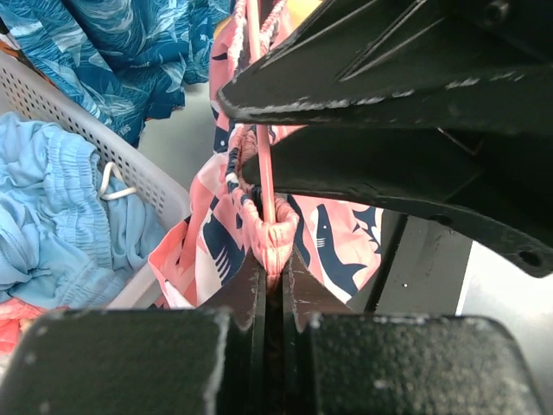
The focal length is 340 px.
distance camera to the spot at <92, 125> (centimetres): 36.7
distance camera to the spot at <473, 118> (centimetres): 8.4
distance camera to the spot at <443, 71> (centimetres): 8.9
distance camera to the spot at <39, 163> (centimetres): 36.8
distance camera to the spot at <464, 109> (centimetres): 8.4
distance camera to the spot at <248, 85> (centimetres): 10.1
